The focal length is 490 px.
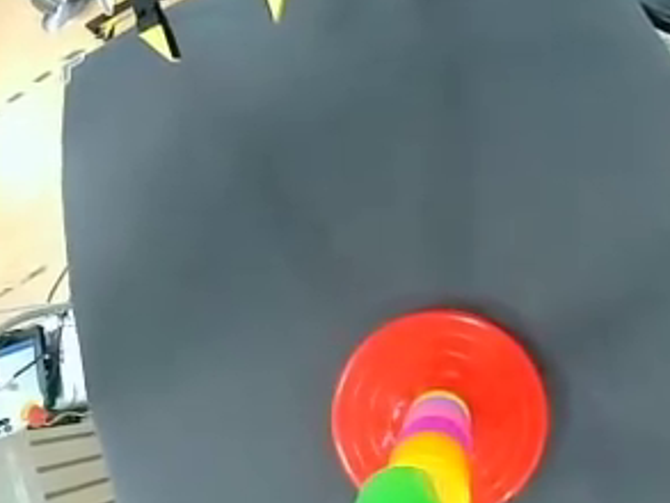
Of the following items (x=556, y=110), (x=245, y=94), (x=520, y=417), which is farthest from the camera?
(x=245, y=94)

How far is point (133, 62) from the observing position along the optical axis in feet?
1.794

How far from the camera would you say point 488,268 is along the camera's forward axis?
38.0cm

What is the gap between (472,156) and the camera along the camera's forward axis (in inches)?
16.02

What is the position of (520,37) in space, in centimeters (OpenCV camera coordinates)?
(17.1, -22.2, 42.6)

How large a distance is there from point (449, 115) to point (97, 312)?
40.2cm

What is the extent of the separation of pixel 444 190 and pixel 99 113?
0.432 metres

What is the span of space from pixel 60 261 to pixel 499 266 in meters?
1.542

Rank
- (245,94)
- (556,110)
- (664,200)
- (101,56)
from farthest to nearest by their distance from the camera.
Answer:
1. (101,56)
2. (245,94)
3. (556,110)
4. (664,200)

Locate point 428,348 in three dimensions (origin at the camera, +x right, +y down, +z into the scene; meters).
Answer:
(0.071, 0.073, 0.357)

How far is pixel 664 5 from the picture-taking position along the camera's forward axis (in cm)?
83.0

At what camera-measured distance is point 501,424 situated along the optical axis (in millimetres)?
328

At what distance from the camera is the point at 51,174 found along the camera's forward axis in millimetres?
1610

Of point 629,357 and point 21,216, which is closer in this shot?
point 629,357

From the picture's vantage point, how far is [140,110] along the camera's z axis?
20.49 inches

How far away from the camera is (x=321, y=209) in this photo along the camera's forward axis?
430 mm

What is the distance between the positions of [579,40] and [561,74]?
0.053 metres

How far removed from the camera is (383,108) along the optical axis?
43.9 centimetres

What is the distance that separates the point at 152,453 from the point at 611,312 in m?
0.440

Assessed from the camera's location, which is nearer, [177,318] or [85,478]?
[177,318]

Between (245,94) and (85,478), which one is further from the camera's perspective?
(85,478)

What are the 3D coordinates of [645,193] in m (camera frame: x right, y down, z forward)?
(0.265, -0.063, 0.360)

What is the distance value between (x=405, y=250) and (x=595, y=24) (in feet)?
1.038
